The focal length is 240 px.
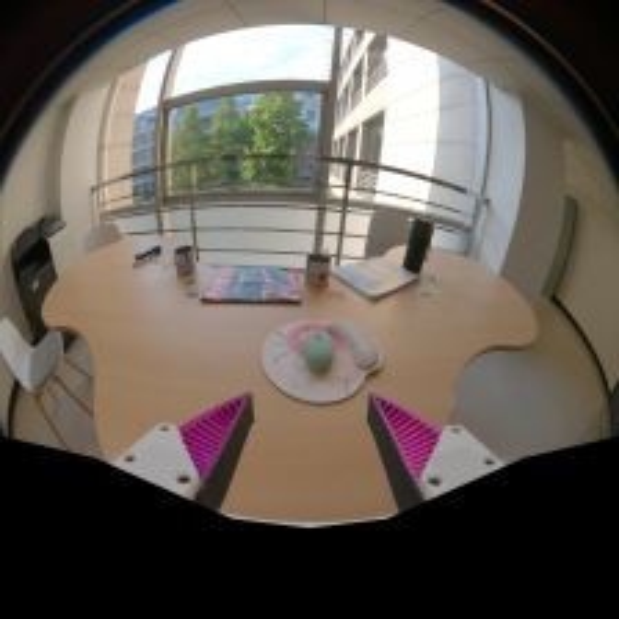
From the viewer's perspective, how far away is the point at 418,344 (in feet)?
1.796

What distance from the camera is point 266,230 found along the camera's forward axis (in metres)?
2.006

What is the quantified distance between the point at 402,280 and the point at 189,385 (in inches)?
28.18

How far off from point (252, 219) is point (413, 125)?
6.437ft

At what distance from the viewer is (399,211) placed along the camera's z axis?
6.362 ft

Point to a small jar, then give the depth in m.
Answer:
(319, 269), 0.689 m

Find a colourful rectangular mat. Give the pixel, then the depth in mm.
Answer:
(252, 283), 707 mm

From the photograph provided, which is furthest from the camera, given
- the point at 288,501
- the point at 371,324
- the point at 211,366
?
the point at 371,324

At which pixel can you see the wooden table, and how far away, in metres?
(167, 346), 0.473 metres

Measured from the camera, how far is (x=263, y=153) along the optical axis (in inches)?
64.41

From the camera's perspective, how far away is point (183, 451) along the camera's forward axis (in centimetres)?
7.7

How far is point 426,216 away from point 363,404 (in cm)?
211.1

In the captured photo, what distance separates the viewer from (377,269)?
0.849 m

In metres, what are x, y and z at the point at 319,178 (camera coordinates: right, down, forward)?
(0.075, -1.068, 1.780)

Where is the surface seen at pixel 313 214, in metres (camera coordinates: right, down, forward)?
(0.031, -0.807, 1.961)

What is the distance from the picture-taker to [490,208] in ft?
5.358

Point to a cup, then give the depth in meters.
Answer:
(186, 263), 0.705 meters

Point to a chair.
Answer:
[34,360]

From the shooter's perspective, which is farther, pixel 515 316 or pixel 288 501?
pixel 515 316

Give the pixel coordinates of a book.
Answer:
(374, 277)

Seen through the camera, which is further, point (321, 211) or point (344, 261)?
point (344, 261)

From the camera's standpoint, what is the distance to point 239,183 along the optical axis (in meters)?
1.795

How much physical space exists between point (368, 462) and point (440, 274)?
2.751 ft
